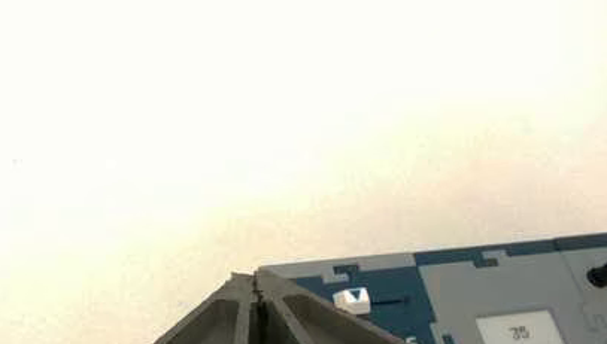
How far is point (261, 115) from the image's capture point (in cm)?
57.5

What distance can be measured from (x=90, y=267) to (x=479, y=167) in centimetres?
34.2

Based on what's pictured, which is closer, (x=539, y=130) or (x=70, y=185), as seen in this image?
(x=70, y=185)

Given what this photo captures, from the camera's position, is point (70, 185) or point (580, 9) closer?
point (70, 185)

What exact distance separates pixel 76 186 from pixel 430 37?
0.387 m

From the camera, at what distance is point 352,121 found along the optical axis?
0.592 metres

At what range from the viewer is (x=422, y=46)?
2.199ft

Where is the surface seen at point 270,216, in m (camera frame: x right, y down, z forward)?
(-0.028, 0.036, 0.514)

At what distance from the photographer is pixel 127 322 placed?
1.439ft

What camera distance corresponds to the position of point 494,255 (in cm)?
42.9

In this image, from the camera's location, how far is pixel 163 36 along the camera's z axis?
609mm

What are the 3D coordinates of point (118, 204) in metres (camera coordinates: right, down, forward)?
(-0.145, 0.026, 0.491)

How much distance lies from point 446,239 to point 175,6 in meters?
0.340

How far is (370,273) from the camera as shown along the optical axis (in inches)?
15.79

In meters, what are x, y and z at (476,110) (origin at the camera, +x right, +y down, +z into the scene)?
(0.158, -0.057, 0.631)

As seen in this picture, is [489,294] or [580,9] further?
[580,9]

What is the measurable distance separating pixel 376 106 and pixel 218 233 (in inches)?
8.03

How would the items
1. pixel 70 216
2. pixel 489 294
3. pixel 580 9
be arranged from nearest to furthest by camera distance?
pixel 489 294 < pixel 70 216 < pixel 580 9

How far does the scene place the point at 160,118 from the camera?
54.9cm

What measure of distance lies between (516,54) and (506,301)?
1.164 ft

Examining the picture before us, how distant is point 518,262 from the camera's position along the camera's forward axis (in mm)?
429

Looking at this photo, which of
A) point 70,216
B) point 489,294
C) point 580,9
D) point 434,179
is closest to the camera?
point 489,294

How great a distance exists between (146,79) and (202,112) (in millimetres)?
61
